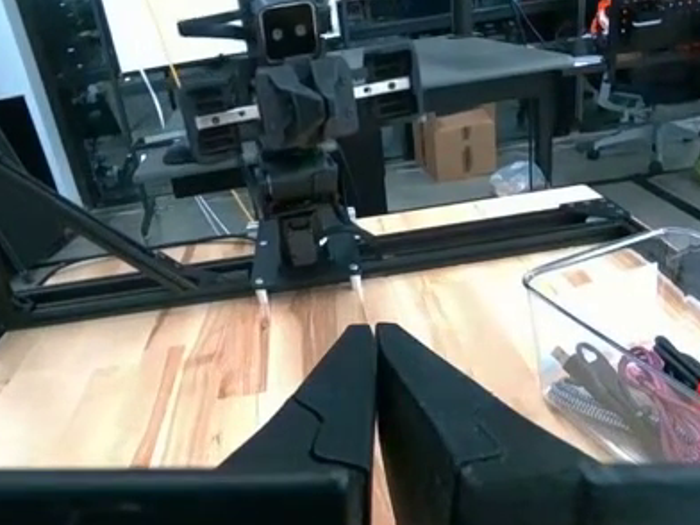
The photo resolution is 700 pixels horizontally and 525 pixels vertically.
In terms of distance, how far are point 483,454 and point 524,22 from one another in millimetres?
3637

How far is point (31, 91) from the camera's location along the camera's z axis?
3.12 meters

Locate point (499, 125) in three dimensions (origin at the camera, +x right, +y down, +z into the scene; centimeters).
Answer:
(83.0, -76.6, 325.0)

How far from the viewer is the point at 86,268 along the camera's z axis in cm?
73.6

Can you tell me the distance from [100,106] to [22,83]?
0.42 metres

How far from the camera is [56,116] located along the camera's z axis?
3258 mm

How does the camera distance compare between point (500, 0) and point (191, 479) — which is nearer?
point (191, 479)

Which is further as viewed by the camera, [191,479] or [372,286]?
[372,286]

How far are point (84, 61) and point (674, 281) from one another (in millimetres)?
3418

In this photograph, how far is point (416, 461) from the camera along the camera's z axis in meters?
0.07

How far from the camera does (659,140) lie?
123.34 inches

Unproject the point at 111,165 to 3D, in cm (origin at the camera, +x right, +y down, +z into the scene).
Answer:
(-146.6, -59.8, 346.2)

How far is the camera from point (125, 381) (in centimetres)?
53.3

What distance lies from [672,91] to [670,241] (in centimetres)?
264.5

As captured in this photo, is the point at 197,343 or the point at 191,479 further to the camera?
the point at 197,343

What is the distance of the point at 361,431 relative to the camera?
0.215ft

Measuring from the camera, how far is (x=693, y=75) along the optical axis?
2684 millimetres

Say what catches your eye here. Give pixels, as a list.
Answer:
- cables [650, 393]
- transparent bin [599, 259]
